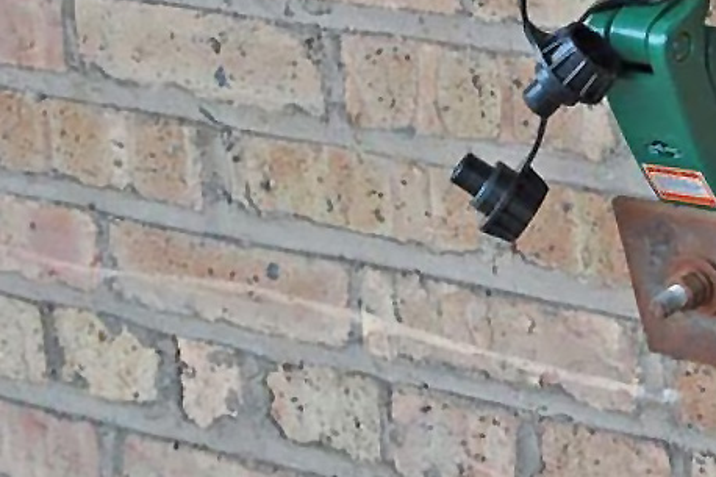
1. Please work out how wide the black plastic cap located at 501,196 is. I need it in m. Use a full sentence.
The span of the black plastic cap located at 501,196 from edge to edge is 0.04 m.
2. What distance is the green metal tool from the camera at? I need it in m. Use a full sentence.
As far as I can tell, the green metal tool is 1.54 m from the camera.
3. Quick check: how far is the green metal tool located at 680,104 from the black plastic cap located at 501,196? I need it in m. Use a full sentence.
The straight-line distance between the green metal tool located at 680,104 and the black plastic cap located at 501,196 is 0.11 m.
